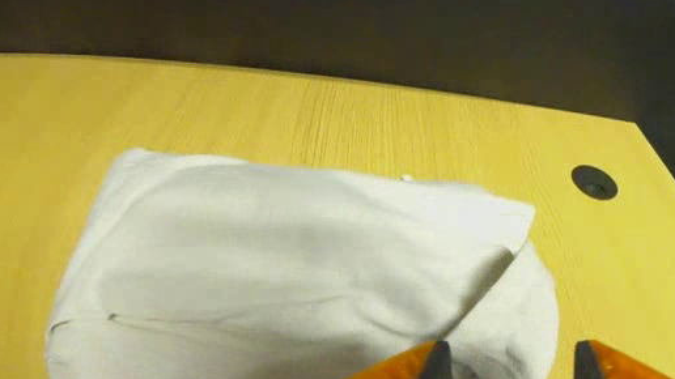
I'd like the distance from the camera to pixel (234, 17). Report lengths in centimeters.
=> 36.8 centimeters, roughly.
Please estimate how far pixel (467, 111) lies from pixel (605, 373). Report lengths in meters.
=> About 0.378 meters, straight-line.
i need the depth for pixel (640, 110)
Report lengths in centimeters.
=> Approximately 40.4 centimeters.
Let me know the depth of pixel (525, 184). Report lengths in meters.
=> Roughly 0.352 meters.
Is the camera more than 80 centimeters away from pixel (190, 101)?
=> No
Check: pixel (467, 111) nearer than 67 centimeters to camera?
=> Yes
